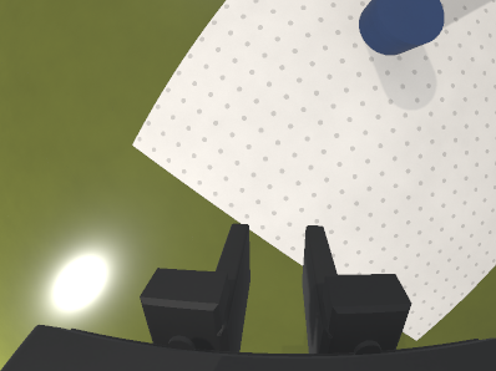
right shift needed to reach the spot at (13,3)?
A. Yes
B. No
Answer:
B
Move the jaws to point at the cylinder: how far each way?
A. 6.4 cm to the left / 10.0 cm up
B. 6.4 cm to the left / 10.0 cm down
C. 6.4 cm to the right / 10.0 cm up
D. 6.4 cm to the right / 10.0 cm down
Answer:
C
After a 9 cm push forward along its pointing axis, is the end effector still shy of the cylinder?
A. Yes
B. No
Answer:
B
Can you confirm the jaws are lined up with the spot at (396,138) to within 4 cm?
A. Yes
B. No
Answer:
B
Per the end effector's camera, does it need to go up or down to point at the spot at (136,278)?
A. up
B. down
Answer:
B
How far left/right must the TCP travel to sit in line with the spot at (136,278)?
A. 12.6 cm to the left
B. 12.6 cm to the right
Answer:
A
